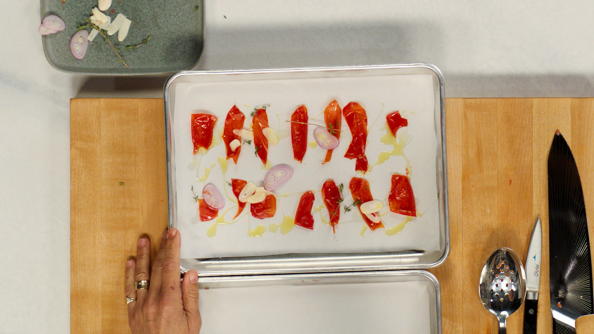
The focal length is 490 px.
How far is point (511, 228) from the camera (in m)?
0.58
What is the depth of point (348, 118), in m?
0.57
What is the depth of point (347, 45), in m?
0.65
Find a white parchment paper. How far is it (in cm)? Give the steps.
Position in the image: (311, 166)
Edge pixels: (173, 171), (434, 157)
Size in pixels = √((434 − 173)² + (171 − 157)²) = 261 px
True size ≈ 30.5 cm
Distance from the camera = focal length × true size / size in pixels = 490 × 30.5 / 261 = 57.3 cm
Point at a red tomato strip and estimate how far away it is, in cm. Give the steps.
Position in the image: (357, 134)
Edge pixels: (353, 102), (360, 170)
Size in pixels = √((360 − 353)² + (170 − 102)²) = 68 px
True size ≈ 8.0 cm
Distance from the camera = focal length × true size / size in pixels = 490 × 8.0 / 68 = 57.6 cm
